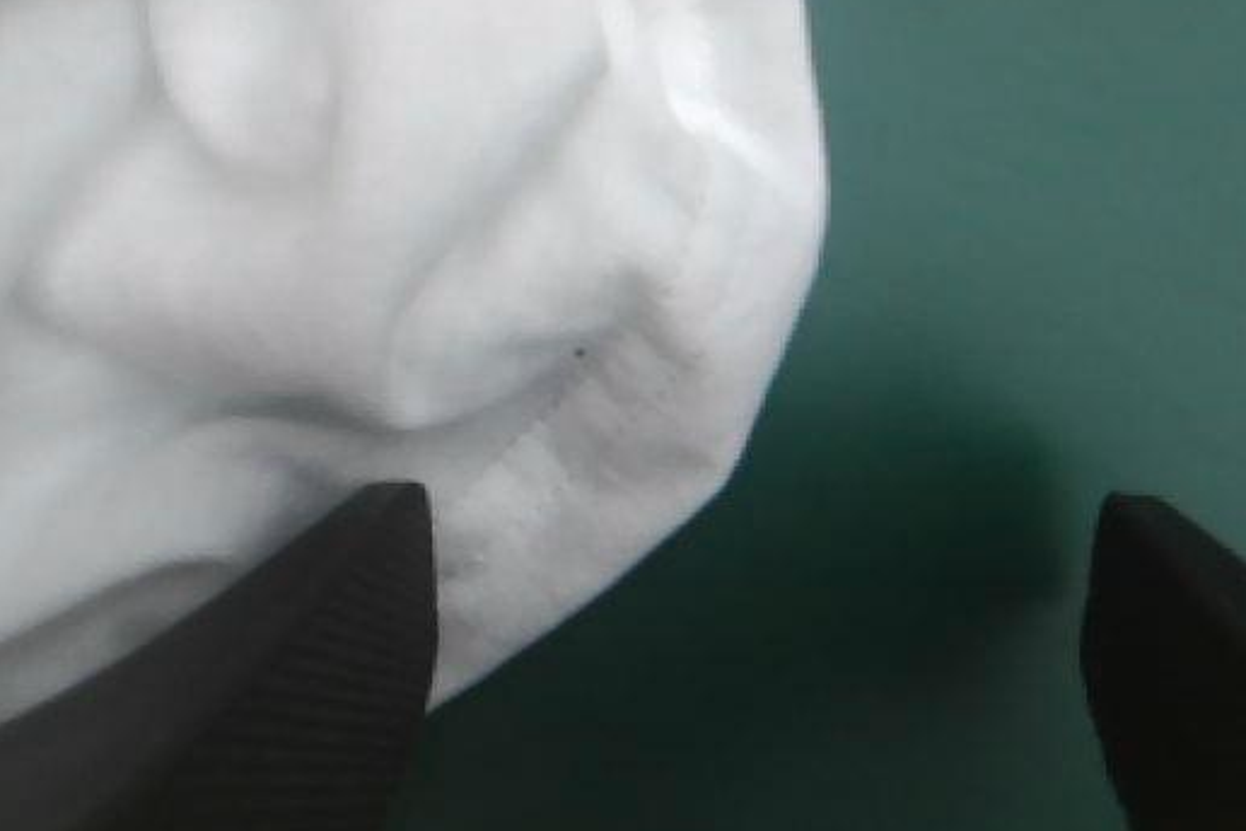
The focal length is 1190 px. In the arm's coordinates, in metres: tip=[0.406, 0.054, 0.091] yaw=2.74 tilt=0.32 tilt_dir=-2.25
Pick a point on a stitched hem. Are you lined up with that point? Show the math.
Stitched hem: pixel (631, 365)
Spot straight below the gripper: (755, 547)
Gap right in the picture ≈ -0.014 m
Gap up in the picture ≈ 0.021 m
Picture right, in the arm's axes = (cos(yaw), sin(yaw)) = (cos(2.74), sin(2.74)) = (-0.920, 0.391)
Picture up, in the arm's axes = (-sin(yaw), cos(yaw)) = (-0.391, -0.920)
Move = gap right × picture right + gap up × picture up = -0.014 × (-0.920, 0.391) + 0.021 × (-0.391, -0.920) = (0.005, -0.025) m
Goal = tip + move = (0.406, 0.054) + (0.005, -0.025) = (0.411, 0.029) m
Length of the move = √(0.005² + (-0.025)²) = 0.025 m
Lined up (within 0.02 m)? 0.025 ≥ 0.02, so no
